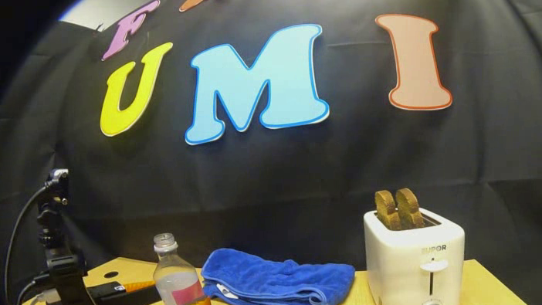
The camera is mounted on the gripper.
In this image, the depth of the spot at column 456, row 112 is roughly 17.2 inches.
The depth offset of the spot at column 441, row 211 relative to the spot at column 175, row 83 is -8.5 inches.
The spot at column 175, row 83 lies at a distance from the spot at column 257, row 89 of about 10.4 inches.
